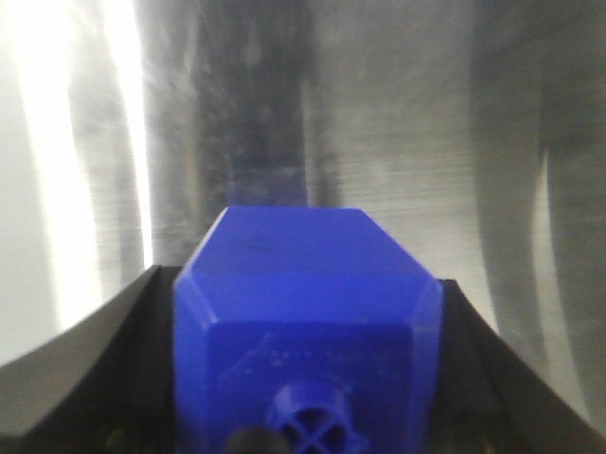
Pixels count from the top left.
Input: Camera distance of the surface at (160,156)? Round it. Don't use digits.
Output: Nineteen centimetres.
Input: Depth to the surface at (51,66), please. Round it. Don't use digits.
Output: Eighteen centimetres.
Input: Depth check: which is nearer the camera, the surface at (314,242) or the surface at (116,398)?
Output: The surface at (116,398).
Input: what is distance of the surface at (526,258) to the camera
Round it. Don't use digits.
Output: Twenty centimetres.
